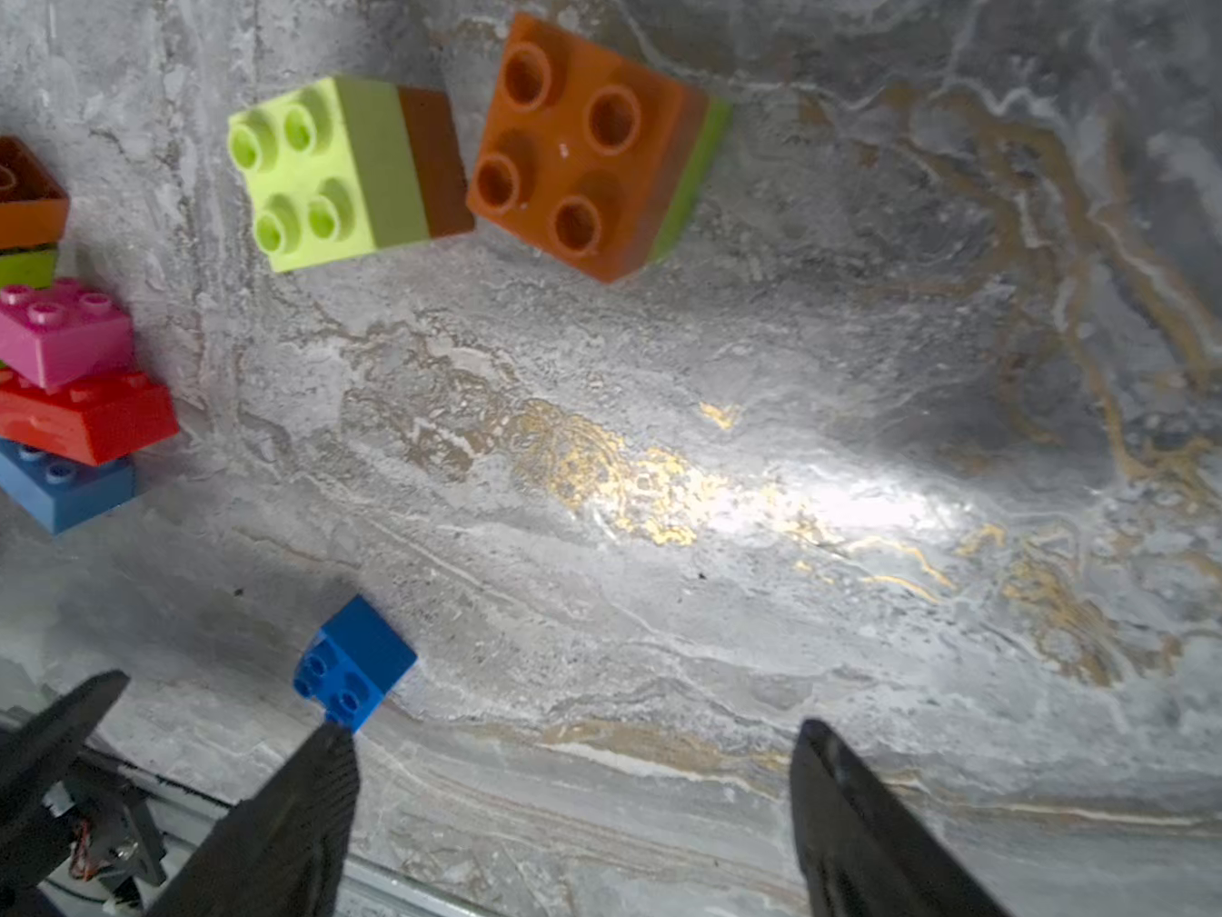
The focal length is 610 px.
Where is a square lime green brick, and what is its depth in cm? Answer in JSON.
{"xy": [321, 153], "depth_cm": 12.3}
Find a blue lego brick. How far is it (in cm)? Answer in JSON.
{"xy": [60, 489], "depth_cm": 23.9}
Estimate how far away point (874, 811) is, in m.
0.073
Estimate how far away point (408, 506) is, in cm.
19.9
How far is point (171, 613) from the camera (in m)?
0.288
